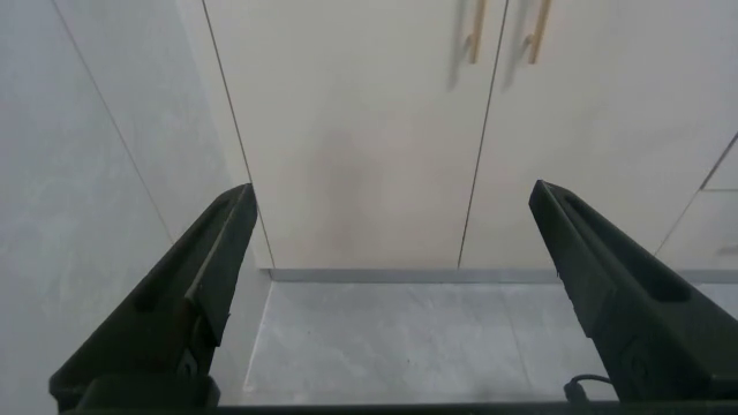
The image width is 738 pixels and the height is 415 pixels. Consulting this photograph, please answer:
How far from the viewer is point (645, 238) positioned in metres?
0.766

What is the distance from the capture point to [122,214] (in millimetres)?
409

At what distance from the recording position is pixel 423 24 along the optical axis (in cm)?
51.1

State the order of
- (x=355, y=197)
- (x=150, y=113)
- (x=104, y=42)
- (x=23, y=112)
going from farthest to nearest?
(x=355, y=197)
(x=150, y=113)
(x=104, y=42)
(x=23, y=112)

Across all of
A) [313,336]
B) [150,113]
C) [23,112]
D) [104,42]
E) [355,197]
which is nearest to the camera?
[23,112]

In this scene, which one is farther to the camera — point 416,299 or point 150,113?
point 416,299

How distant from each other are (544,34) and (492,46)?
7.1 centimetres

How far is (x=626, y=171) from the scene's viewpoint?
663mm

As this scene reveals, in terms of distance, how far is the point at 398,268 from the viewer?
0.824 m

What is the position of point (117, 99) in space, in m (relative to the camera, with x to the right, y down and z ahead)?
(-0.266, -0.122, 0.397)

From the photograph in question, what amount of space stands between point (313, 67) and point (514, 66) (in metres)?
0.295

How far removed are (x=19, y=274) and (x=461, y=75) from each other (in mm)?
551

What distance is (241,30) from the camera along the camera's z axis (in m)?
0.519

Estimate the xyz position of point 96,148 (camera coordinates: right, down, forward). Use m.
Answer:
(-0.268, -0.066, 0.370)

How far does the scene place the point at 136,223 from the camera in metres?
0.432

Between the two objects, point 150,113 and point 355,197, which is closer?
point 150,113

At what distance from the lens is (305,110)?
0.593 m

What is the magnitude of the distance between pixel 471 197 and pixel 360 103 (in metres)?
0.276

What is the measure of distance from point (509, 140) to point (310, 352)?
1.872 feet

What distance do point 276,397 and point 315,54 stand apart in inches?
24.28

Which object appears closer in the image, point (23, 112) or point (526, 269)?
point (23, 112)

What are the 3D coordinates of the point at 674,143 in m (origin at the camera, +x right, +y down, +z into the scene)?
(0.514, -0.119, 0.625)

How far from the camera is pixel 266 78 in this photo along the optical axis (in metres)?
0.562
